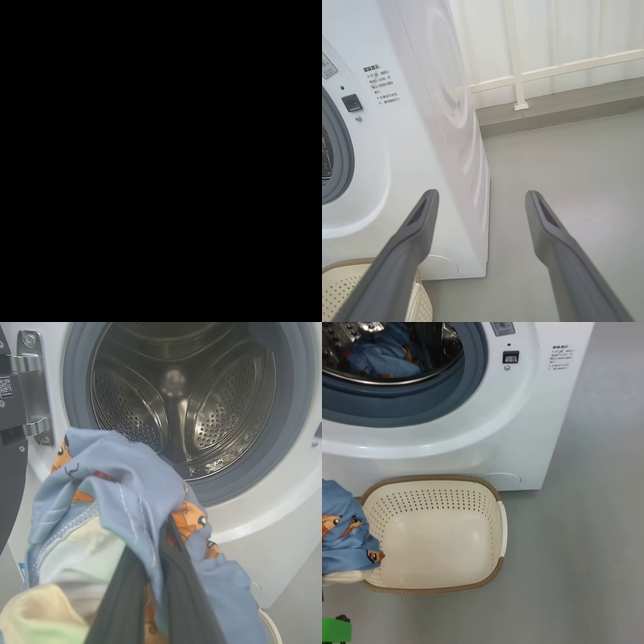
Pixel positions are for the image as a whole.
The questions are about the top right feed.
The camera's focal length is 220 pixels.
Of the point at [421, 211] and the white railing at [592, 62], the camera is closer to the point at [421, 211].
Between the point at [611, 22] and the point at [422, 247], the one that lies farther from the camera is the point at [611, 22].
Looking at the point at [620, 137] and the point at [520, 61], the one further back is the point at [520, 61].
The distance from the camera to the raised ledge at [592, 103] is one hundred eight centimetres.
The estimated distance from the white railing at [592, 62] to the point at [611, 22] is seventeen centimetres.
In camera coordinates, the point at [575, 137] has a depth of ninety-nine centimetres.
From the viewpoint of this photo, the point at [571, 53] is one hundred twelve centimetres away.
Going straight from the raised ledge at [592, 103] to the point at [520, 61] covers forty-one centimetres.
